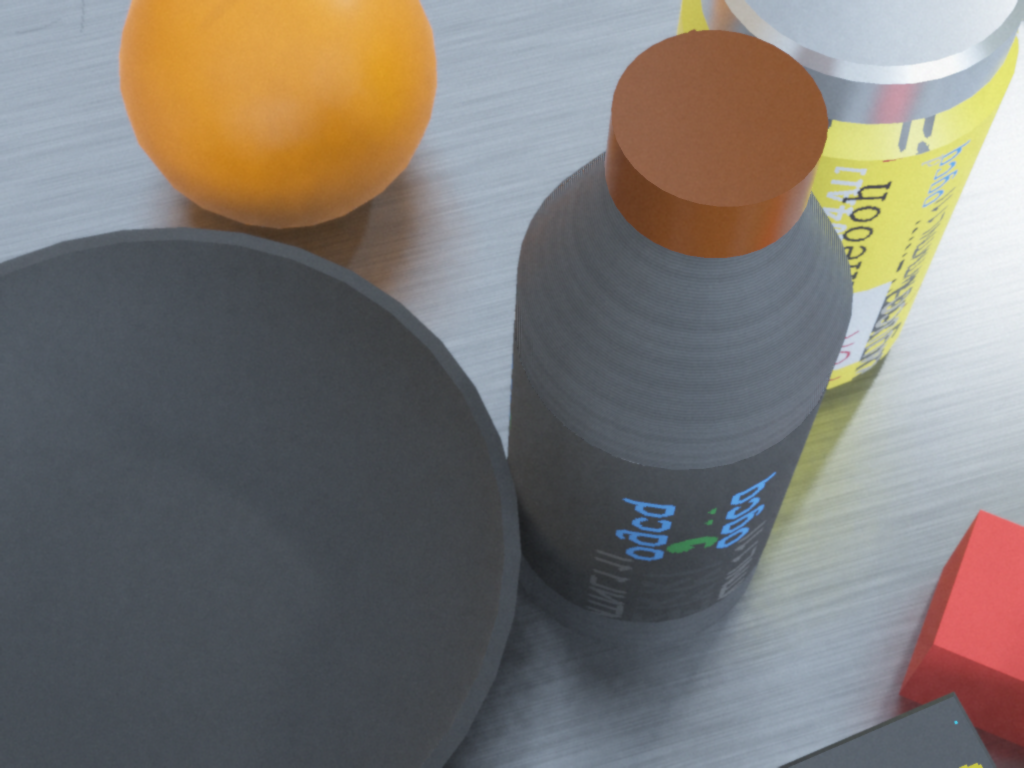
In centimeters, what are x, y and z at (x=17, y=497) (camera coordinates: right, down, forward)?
(-10.1, 2.3, 36.2)

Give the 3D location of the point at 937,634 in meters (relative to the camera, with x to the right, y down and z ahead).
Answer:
(0.079, 0.046, 0.327)

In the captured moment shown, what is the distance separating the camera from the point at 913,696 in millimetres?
351

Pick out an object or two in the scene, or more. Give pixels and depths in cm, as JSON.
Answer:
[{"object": "bottle", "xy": [674, 342], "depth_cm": 26.0}]

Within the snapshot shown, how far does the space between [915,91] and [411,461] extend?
0.13 m

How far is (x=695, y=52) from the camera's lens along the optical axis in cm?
24.8

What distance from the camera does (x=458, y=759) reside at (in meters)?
0.34

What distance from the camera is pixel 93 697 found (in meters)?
0.34

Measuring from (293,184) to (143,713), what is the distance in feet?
0.36

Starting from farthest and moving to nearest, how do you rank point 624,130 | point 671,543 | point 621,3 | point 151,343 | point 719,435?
point 621,3 → point 151,343 → point 671,543 → point 719,435 → point 624,130

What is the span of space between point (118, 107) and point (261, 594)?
13.0 cm

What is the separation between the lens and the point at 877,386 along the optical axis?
38.6 cm

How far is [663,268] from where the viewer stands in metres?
0.25

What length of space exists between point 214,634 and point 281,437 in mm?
44

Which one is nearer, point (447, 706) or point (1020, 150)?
point (447, 706)

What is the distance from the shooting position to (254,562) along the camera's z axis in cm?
35.9

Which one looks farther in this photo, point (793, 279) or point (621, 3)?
point (621, 3)

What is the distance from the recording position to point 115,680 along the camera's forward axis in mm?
346
